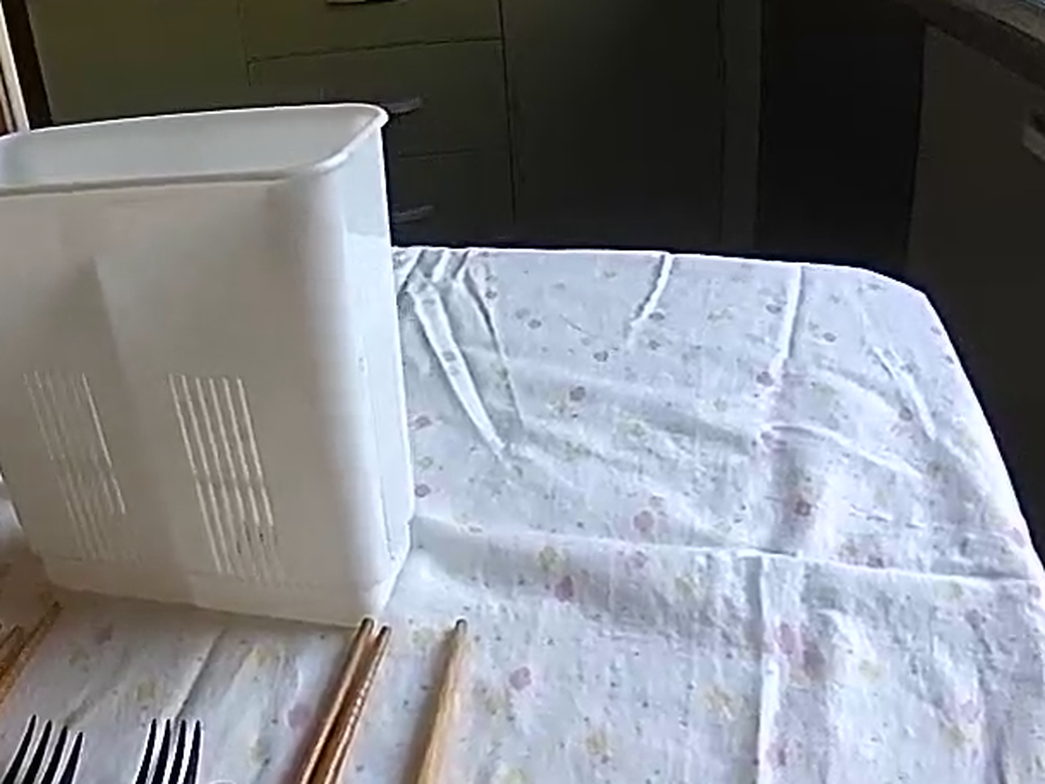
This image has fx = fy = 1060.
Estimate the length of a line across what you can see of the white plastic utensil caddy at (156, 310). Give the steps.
Physical size ≈ 16.2 cm
Endpoints: (141, 119), (179, 601)
Size in pixels = √((179 − 141)² + (601 − 119)²) = 483 px
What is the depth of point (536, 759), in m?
0.30
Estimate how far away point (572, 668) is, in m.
0.33
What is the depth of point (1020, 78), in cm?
70.5
